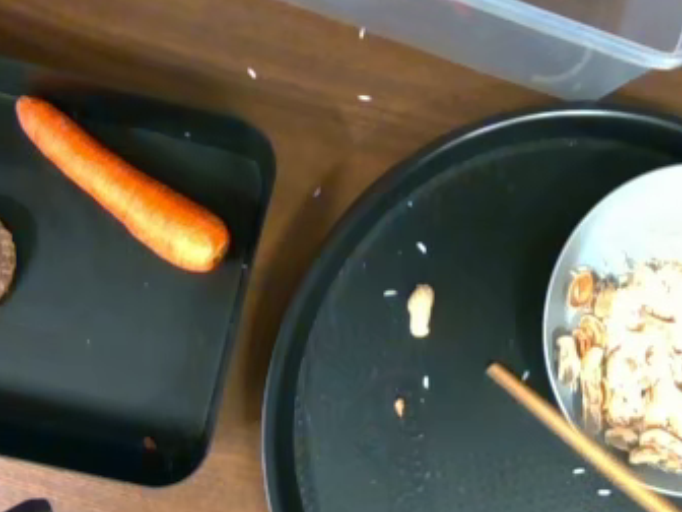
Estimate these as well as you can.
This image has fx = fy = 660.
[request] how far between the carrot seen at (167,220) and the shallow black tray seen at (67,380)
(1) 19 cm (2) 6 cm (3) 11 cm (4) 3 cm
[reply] (3)
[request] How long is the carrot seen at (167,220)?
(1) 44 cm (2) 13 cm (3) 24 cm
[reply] (2)
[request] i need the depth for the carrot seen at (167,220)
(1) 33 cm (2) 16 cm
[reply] (1)
